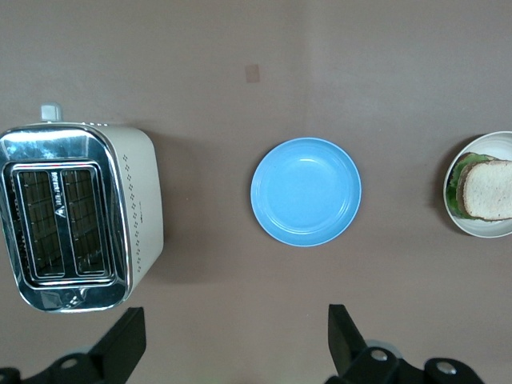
Q1. Panning a tight window horizontally from the cream toaster toward the sandwich: is that a pan to the left or right?
A1. Right

Q2. In a pixel editor, which arrow, left or right, would you hold to drag a marker placed on the cream toaster over to the sandwich?
A2. Right

